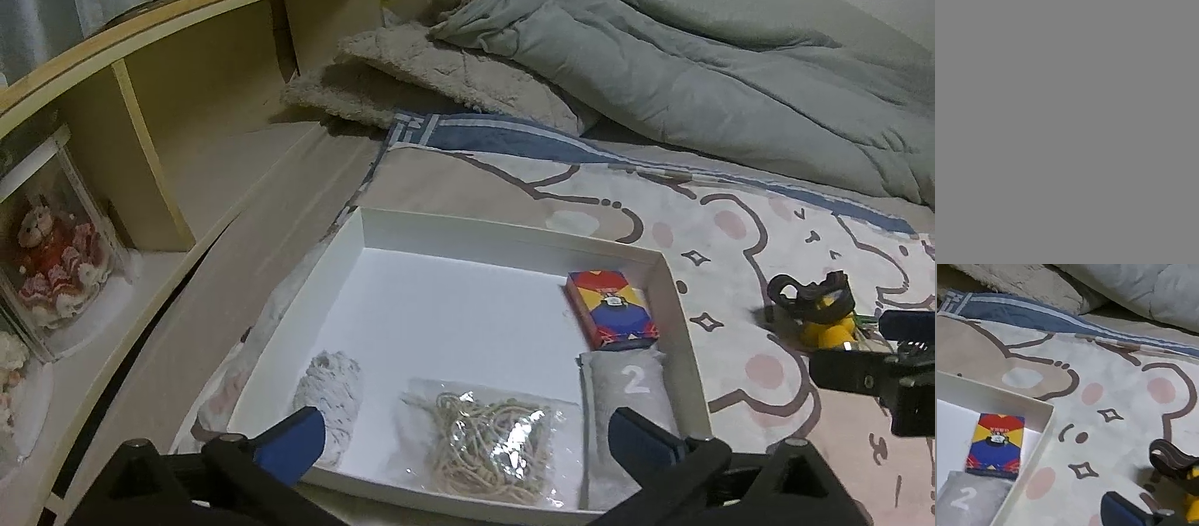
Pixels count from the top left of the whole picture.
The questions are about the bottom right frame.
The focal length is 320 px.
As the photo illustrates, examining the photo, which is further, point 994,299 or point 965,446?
point 994,299

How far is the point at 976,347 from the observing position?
0.559m

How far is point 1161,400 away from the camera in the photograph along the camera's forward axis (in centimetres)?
45.4

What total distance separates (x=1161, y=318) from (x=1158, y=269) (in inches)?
4.30

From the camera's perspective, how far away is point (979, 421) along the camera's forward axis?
0.401 metres

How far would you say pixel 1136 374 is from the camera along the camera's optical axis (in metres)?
0.496

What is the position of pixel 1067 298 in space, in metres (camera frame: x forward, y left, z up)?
(0.669, -0.003, 0.208)

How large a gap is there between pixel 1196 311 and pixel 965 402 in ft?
1.639

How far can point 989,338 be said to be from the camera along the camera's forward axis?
1.888 feet

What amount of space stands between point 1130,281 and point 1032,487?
0.484 meters

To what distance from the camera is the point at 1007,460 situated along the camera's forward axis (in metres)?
0.354

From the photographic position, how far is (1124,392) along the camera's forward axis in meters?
0.473

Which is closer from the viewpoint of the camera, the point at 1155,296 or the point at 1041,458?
the point at 1041,458

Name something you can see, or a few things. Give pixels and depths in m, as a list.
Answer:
- bedsheet [1131,393]: 0.471 m
- cartoon bear sheet [1152,393]: 0.465 m
- fluffy beige pillow [994,268]: 0.637 m

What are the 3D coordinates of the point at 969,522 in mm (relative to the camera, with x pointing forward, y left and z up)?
(282, 93, -124)

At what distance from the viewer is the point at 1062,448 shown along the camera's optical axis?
1.316 feet

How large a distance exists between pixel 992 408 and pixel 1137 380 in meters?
0.223

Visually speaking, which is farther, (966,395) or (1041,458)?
(966,395)
